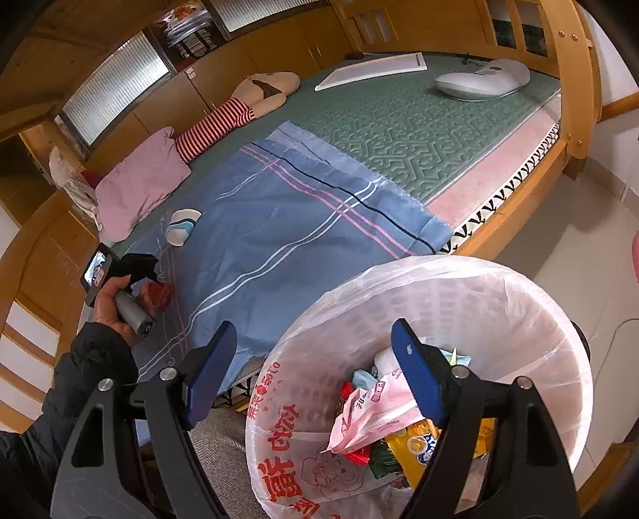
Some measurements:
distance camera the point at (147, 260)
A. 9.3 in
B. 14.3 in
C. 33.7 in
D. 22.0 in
B
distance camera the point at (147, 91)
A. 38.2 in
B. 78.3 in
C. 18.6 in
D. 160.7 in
A
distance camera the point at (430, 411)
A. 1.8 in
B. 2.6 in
B
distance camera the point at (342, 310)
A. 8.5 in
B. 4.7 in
A
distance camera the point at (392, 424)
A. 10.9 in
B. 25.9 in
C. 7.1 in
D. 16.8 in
C
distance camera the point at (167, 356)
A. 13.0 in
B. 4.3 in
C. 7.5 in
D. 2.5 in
A
